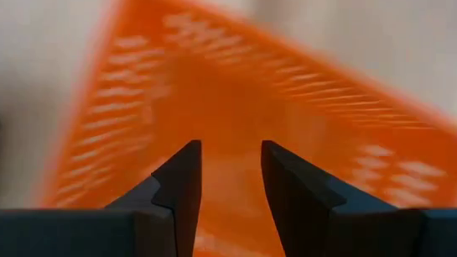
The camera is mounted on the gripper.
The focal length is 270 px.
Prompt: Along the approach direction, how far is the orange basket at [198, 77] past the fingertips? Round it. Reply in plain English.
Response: Looking down the gripper's axis, the fingertips are behind the orange basket by 0.06m.

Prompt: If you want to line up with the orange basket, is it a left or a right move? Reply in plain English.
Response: Relative to the end effector, the orange basket falls on the left.

